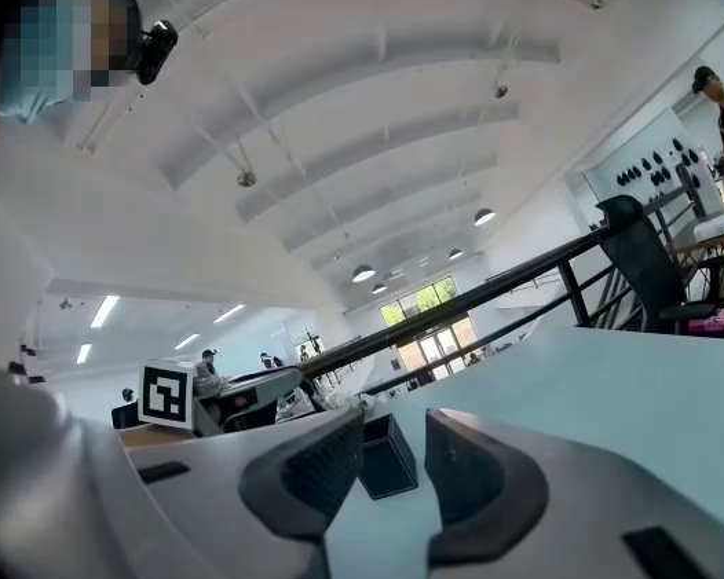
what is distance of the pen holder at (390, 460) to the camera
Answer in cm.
About 28.2 cm from the camera.
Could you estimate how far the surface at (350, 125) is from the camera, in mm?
2769 mm or so.
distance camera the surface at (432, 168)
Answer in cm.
Estimated at 432.3 cm.
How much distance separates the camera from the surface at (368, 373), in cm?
The surface at (368, 373) sits about 662.0 cm away.
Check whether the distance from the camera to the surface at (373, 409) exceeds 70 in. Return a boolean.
false
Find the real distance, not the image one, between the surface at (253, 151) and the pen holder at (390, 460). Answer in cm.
It comes to 357.0 cm.
